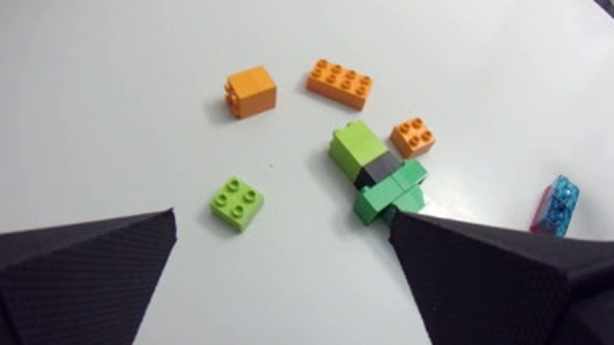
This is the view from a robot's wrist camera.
what depth is the point at (196, 280) at 26.1 centimeters
Tell me the distance between the camera and the lime brick at (237, 202). 27.6 centimeters
Estimate depth: the point at (376, 334). 25.6 centimeters
Does the point at (19, 185) fall at a range of less than 10 centimeters from the camera? Yes or no? no
